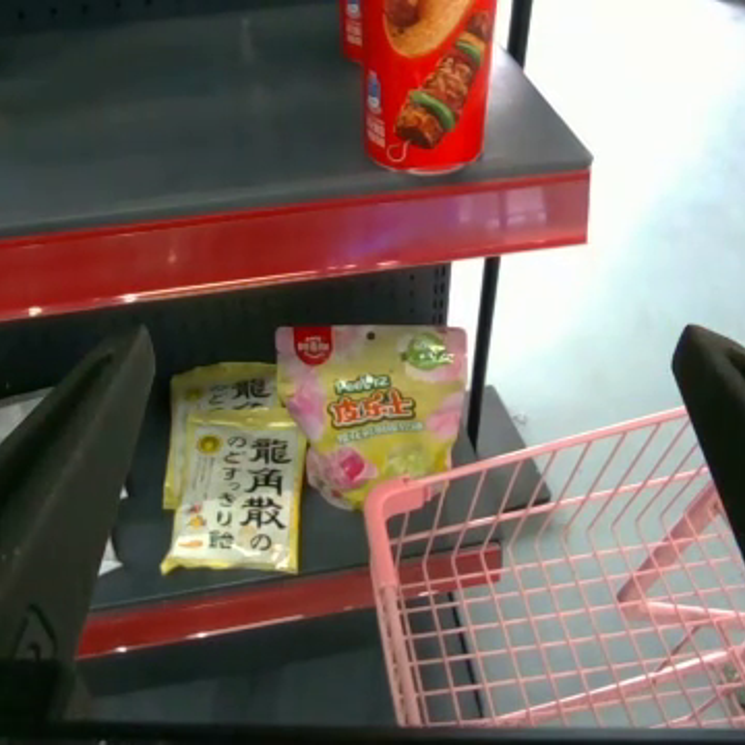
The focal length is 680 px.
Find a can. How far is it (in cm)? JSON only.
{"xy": [427, 34], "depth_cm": 30.7}
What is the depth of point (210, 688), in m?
0.969
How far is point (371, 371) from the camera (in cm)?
61.3
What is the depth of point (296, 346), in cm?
61.8
